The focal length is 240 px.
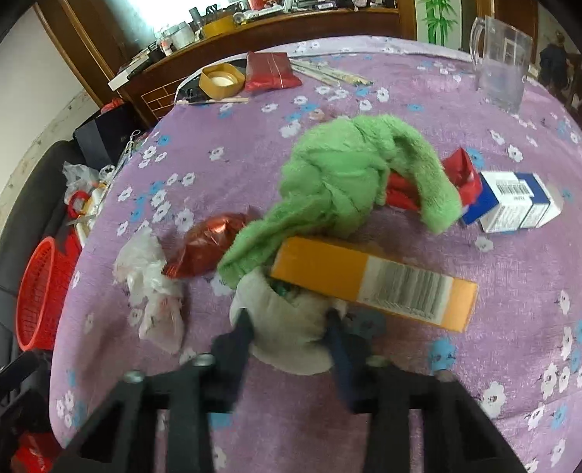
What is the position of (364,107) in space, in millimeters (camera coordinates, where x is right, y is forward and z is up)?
(88, 246, 157)

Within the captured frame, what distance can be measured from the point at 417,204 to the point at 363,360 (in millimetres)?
106

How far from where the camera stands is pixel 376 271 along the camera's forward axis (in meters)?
0.10

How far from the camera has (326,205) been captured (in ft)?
0.45

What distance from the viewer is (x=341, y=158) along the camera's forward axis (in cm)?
12.5

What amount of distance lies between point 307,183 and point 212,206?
0.360 ft

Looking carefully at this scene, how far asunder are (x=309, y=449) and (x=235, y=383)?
0.295ft

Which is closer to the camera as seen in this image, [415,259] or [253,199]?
[415,259]

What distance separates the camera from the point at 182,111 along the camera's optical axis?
36.7cm

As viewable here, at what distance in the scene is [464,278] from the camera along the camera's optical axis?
0.13 metres

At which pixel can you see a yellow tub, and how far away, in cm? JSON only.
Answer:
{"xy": [222, 79], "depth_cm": 32.2}

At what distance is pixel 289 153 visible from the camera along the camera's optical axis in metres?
0.23

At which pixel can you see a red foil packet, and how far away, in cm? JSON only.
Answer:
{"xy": [202, 253], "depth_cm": 15.7}

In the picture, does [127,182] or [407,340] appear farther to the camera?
[127,182]

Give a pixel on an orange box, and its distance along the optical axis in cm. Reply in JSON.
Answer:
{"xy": [373, 282], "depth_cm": 10.3}

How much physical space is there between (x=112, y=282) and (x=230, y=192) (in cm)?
16.5

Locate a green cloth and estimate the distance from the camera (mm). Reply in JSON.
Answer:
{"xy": [350, 180], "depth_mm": 128}

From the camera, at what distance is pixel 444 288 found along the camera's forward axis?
90 mm

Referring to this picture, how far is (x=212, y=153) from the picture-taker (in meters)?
0.26

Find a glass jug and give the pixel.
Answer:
(500,71)

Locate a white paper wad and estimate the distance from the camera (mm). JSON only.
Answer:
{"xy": [291, 331], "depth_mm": 104}

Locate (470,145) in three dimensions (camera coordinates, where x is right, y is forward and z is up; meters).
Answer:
(0.192, 0.187, 0.102)

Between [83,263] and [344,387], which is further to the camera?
[83,263]
